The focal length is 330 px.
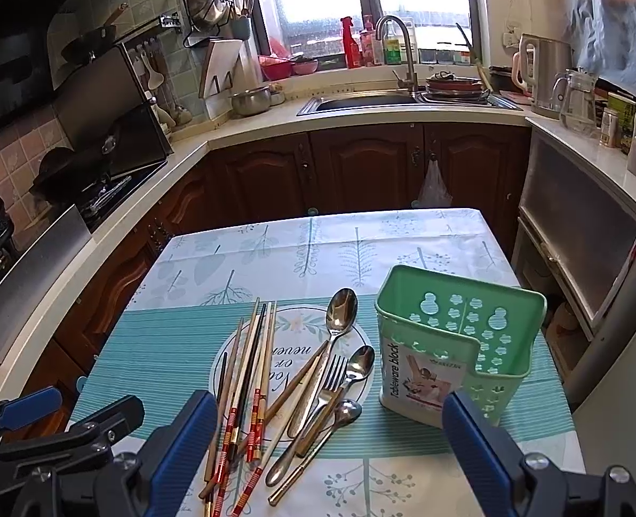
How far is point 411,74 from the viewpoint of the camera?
4.124ft

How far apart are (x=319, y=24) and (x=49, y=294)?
1.65 meters

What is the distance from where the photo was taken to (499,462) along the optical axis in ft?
0.21

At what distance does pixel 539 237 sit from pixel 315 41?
1389 mm

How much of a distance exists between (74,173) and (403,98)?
3.865 ft

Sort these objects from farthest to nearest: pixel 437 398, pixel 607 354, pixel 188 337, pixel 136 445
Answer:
pixel 607 354, pixel 188 337, pixel 136 445, pixel 437 398

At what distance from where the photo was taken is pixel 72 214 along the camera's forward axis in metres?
0.54

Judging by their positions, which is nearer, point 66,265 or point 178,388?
point 178,388

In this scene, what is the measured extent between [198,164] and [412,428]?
99.5 centimetres

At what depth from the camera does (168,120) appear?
1146 mm

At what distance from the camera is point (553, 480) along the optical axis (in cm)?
5.2

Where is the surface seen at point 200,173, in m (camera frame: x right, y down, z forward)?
(-0.390, -0.291, 1.023)

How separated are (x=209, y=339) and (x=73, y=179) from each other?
699mm

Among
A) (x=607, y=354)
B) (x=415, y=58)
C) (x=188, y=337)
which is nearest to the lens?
(x=188, y=337)

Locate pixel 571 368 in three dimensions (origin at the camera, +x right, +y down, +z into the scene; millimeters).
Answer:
(736, 290, 699)

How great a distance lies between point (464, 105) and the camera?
3.228ft

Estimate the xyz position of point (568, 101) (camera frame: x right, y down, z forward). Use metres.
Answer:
(0.807, -0.562, 0.755)

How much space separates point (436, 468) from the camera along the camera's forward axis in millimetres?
247

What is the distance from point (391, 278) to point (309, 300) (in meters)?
0.23

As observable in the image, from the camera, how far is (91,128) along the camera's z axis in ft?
2.97

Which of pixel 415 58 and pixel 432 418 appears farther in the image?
pixel 415 58

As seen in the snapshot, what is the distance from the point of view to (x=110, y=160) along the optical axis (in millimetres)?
784

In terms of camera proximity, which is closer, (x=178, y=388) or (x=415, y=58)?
(x=178, y=388)
